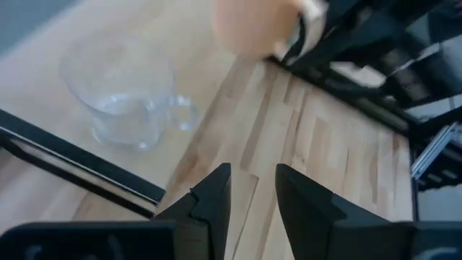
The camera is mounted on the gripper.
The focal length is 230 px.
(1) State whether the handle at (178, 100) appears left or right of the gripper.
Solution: It's left for the handle at (178, 100).
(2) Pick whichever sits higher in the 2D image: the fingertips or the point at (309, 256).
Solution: In the 2D image, the fingertips appear higher than the point at (309, 256).
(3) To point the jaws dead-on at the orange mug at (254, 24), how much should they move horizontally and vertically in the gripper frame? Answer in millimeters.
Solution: Move the gripper 7 millimeters right and 73 millimeters up.
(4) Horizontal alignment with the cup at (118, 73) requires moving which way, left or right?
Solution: Left, as far as I can tell.
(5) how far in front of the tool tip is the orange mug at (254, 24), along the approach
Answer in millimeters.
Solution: The orange mug at (254, 24) is 113 millimeters ahead.
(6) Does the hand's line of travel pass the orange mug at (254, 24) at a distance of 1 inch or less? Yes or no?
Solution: No.
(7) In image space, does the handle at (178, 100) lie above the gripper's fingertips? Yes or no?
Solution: Yes.
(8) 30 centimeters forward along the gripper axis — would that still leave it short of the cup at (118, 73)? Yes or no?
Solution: No.
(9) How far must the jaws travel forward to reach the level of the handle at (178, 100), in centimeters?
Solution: 17.1 centimeters.
